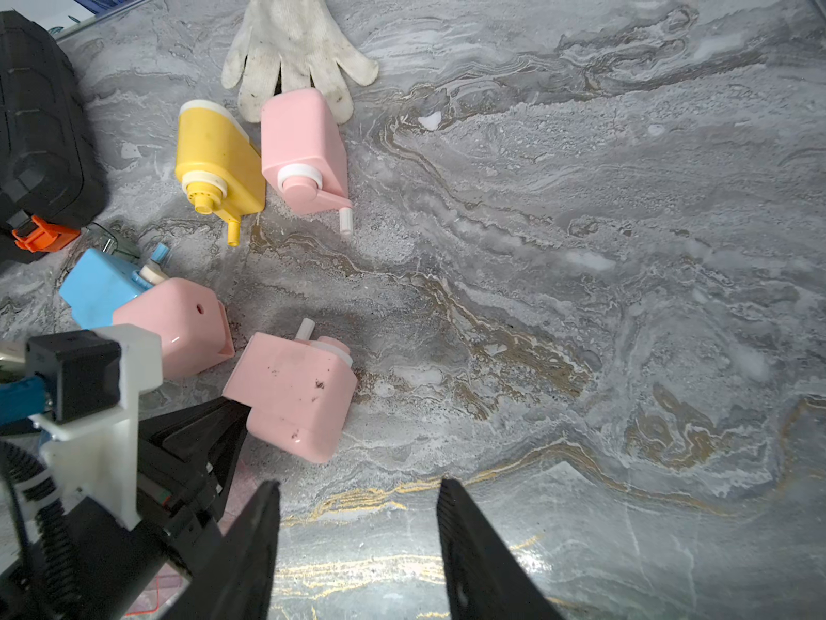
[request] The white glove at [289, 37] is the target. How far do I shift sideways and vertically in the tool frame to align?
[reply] 3.1 inches to the left; 6.2 inches up
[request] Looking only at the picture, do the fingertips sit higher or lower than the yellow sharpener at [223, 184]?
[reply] Lower
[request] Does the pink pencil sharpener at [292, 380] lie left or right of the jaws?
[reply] Left
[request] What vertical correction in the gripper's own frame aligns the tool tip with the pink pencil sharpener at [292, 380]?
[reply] 2.6 inches down
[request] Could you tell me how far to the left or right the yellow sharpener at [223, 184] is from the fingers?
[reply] 4.7 inches to the left
